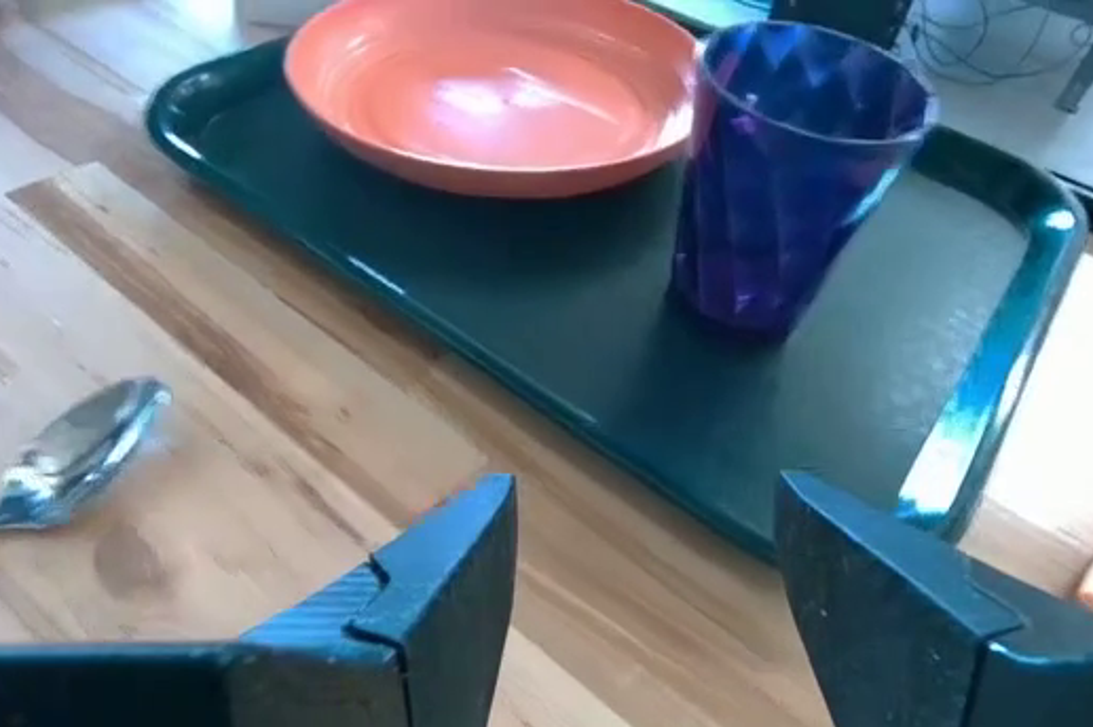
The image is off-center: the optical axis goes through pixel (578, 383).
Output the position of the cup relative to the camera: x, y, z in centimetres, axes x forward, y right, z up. (25.1, 7.4, 7.8)
